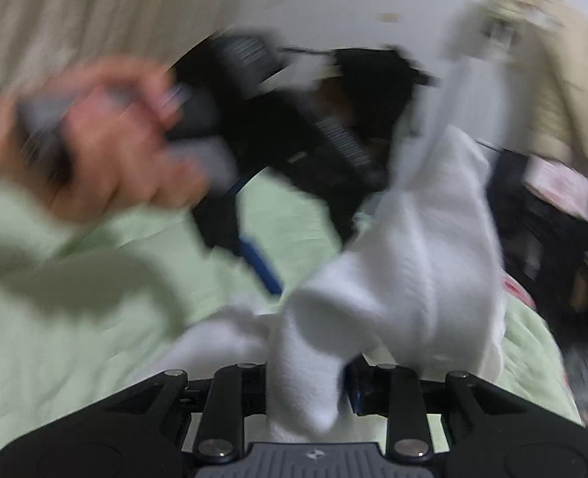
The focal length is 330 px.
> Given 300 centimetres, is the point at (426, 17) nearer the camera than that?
yes
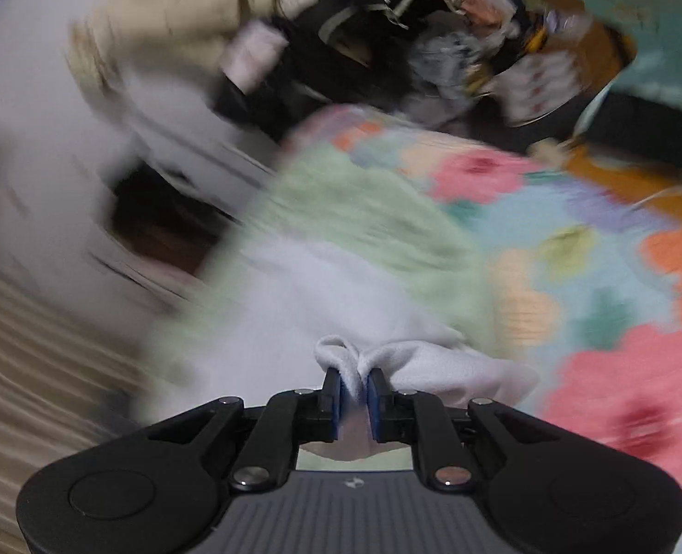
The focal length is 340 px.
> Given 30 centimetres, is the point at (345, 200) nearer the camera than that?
no
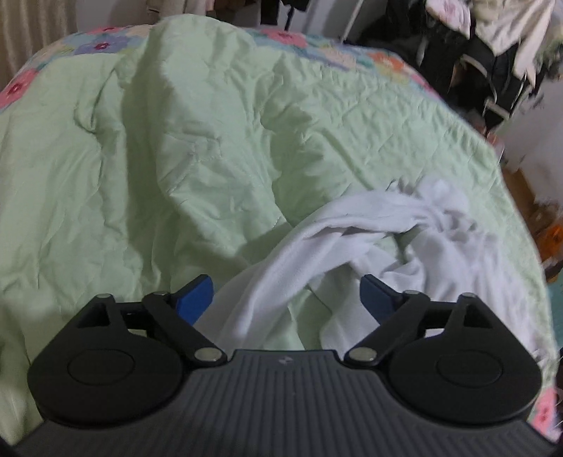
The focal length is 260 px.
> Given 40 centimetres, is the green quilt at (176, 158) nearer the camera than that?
yes
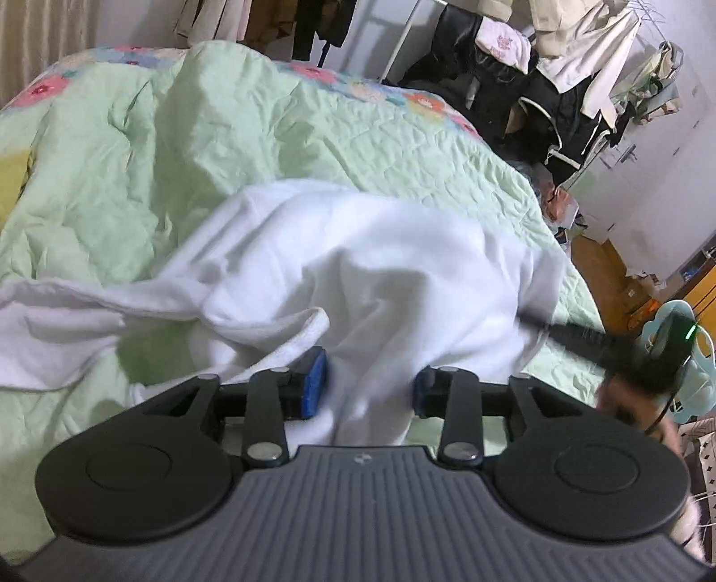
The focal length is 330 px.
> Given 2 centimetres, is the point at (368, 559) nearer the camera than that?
no
